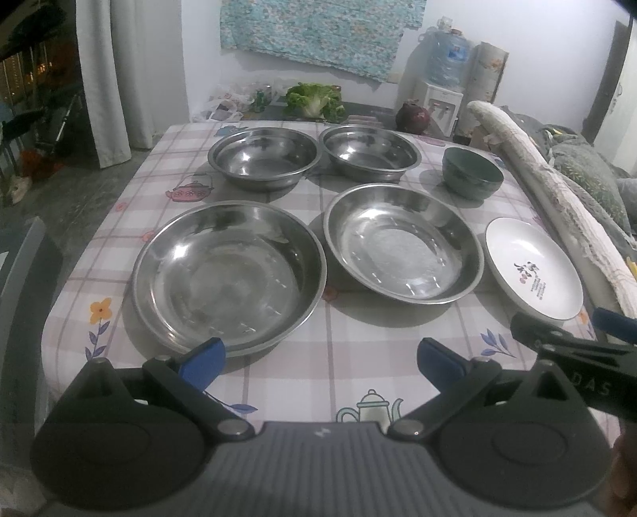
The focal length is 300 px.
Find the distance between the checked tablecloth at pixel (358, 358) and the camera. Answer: Somewhere near 26.5 centimetres.
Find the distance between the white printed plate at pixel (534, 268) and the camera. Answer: Somewhere near 35.5 centimetres.
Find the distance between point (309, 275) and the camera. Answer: Somewhere near 30.0 centimetres.
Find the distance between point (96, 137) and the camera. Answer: Somewhere near 113.1 centimetres.
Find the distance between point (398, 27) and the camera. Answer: Somewhere near 146.5 centimetres.
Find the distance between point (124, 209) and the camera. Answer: Somewhere near 37.0 centimetres.
